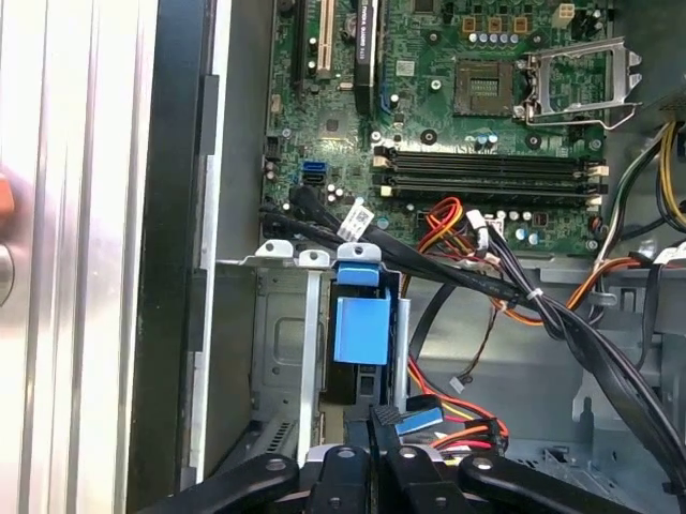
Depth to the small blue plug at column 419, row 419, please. It's about 16.2 cm away.
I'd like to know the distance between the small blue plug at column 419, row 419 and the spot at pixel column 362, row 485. 7.2 cm or so.
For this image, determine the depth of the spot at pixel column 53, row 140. Roughly 34.9 cm from the viewpoint.
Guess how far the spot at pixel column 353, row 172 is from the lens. Roughly 31.0 cm from the viewpoint.
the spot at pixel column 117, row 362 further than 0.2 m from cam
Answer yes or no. Yes.
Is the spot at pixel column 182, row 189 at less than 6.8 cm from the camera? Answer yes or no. No.
